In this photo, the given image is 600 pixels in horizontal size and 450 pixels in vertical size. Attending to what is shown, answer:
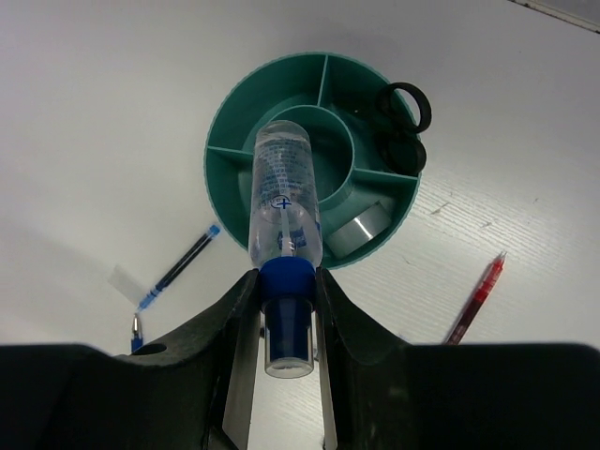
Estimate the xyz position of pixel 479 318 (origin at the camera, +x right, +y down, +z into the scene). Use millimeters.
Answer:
(156, 79, 323)

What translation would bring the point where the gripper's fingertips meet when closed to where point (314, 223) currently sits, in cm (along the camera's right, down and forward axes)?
(1.0, -2.1, 0.6)

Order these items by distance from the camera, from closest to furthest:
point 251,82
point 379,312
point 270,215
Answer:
point 270,215
point 251,82
point 379,312

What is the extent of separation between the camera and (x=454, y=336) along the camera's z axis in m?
0.322

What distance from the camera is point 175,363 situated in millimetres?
52

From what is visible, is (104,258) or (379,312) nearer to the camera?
(379,312)

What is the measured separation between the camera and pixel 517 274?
318 millimetres

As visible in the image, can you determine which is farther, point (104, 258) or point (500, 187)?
point (104, 258)

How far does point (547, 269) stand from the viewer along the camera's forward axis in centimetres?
31.4

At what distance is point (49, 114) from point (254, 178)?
33.8 centimetres

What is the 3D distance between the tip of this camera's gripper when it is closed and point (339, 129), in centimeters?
12.5

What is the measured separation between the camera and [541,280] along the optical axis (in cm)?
31.5

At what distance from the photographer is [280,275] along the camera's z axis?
13.4 cm

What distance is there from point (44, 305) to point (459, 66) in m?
0.475

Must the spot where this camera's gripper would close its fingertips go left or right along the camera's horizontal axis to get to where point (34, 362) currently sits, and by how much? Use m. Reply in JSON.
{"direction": "left", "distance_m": 0.019}

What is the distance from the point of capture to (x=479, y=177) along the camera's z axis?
1.053 ft

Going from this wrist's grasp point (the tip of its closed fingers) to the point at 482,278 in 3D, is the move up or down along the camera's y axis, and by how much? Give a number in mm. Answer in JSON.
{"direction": "down", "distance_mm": 26}

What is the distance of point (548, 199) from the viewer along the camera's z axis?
0.313 m

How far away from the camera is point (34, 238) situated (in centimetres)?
39.2

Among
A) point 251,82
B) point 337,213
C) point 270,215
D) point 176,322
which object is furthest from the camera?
point 176,322

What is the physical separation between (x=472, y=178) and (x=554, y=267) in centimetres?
10.3

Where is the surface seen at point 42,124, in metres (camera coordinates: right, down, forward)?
(-0.274, -0.110, 0.387)

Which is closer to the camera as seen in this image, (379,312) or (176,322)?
(379,312)

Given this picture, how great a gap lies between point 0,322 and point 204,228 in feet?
0.849

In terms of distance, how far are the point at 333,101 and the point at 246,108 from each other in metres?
0.071

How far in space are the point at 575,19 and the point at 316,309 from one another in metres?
0.349

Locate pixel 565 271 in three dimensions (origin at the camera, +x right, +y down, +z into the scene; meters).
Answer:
(0.225, 0.037, 0.312)
